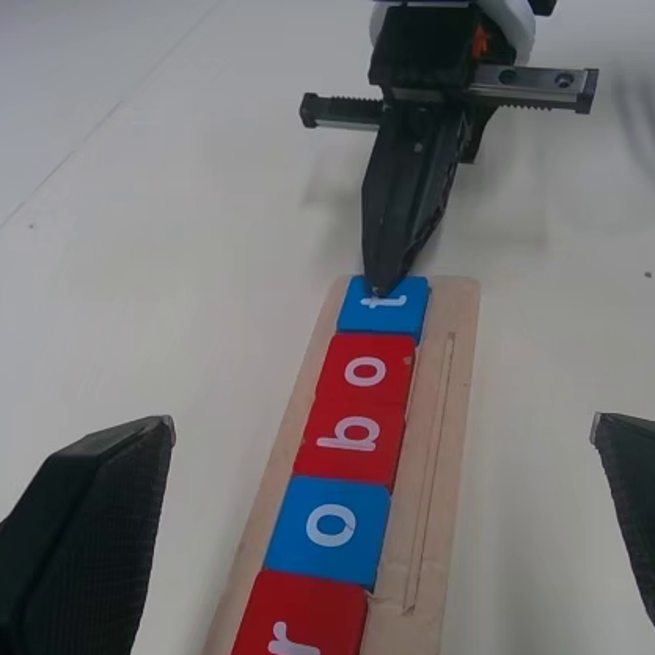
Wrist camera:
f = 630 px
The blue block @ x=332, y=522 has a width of 3.1 cm.
